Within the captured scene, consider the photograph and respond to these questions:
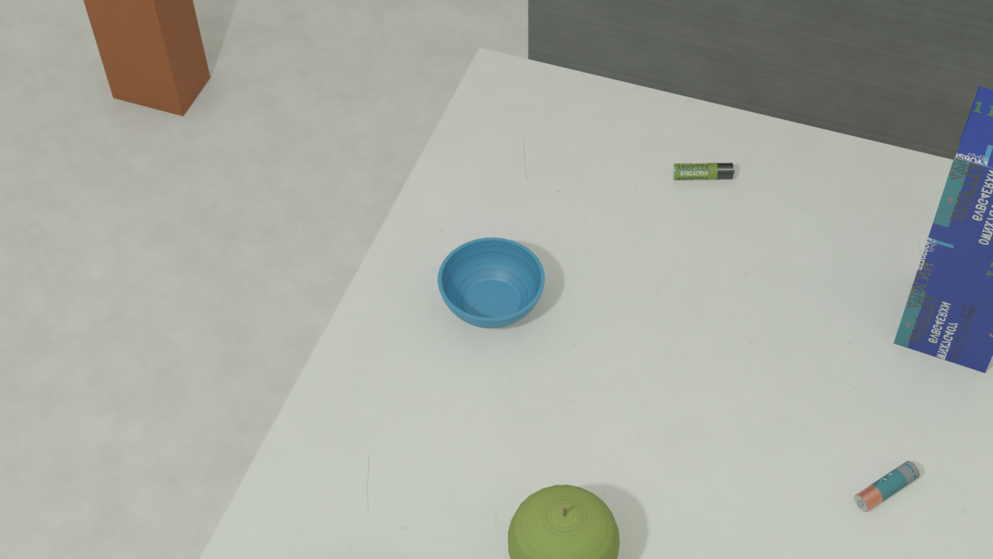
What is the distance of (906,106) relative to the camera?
4.732 ft

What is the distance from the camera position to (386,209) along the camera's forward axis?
2270 millimetres

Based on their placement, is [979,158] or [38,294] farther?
[38,294]

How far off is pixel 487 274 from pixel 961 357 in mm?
371

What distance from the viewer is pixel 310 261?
2207 millimetres

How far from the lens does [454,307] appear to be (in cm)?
111.7

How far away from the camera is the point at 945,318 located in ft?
3.55

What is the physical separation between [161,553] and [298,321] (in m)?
0.41

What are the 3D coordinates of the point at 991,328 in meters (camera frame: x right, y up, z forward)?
(0.363, -0.036, 1.071)

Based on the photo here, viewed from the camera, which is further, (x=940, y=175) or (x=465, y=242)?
(x=940, y=175)

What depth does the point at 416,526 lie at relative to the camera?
3.396 ft

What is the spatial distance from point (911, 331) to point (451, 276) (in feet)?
1.17

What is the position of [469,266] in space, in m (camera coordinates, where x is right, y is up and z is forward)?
(-0.021, 0.010, 1.166)

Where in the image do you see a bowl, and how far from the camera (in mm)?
(491, 281), 1169 mm

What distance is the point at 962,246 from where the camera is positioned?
1023 millimetres

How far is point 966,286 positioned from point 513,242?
34.4cm

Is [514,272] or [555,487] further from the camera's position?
[514,272]

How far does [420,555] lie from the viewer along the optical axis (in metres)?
1.02
